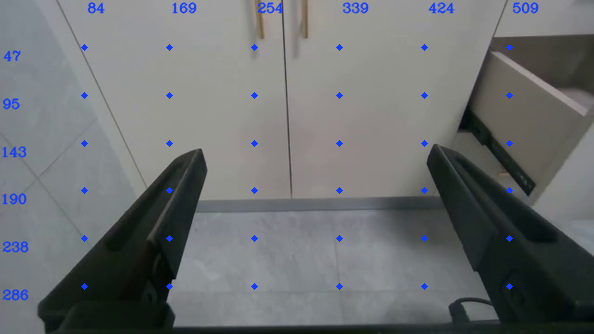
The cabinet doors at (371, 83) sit 0.661 meters from the camera.
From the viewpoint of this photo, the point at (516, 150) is 0.566 meters away.
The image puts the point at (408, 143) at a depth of 0.775 meters.
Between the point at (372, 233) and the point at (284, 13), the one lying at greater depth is the point at (372, 233).
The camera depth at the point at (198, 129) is 0.729 meters.
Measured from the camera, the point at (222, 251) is 0.908 meters away.
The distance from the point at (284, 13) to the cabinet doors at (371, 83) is 0.237 meters.
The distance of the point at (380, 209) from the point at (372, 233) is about 0.106 meters.
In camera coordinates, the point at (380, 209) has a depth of 1.017 meters.
